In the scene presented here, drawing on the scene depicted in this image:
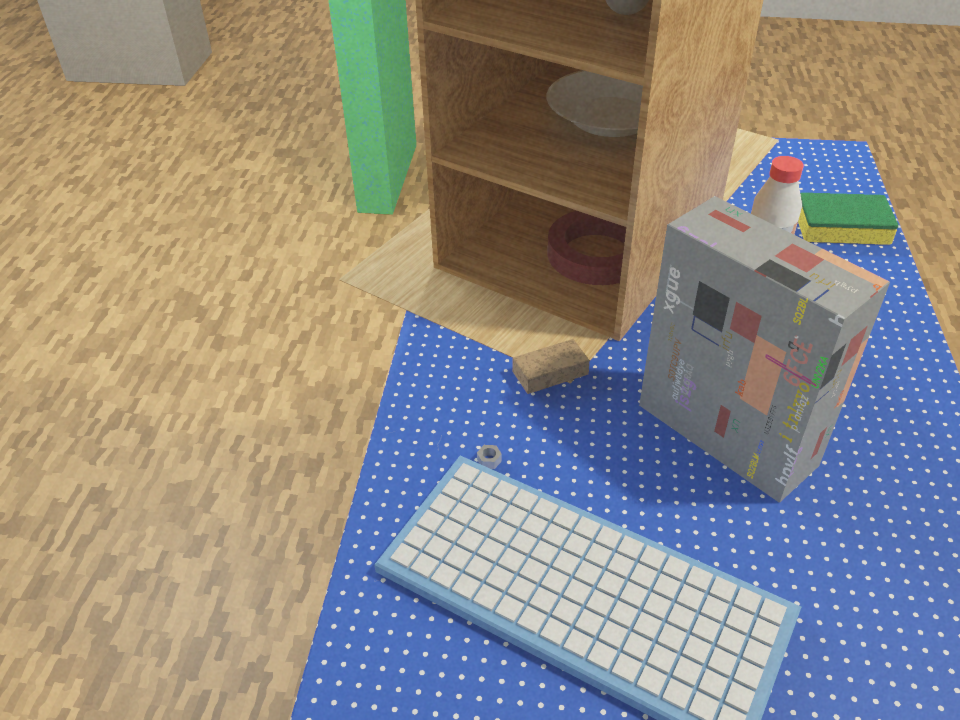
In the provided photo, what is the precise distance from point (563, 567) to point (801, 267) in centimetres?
28.9

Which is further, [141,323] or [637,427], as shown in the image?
[141,323]

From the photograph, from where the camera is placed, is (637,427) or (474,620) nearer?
(474,620)

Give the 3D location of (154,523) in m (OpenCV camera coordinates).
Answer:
(-0.705, 0.354, 1.884)

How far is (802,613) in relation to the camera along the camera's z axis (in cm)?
66.3

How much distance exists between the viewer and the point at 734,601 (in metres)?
0.66

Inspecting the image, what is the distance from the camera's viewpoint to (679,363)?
75.1 cm

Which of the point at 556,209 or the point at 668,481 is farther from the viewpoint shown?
the point at 556,209

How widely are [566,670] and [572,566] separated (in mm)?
81

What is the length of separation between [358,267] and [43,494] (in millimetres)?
1337

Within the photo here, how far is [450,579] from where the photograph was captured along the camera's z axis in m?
0.67

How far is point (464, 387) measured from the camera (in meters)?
0.85

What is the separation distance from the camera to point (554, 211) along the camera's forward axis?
1.05 meters

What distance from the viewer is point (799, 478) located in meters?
0.74

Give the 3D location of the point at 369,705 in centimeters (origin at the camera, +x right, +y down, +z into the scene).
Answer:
(-7.8, 24.5, 61.7)

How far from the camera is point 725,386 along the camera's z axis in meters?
0.72

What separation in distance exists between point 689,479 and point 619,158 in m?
0.33
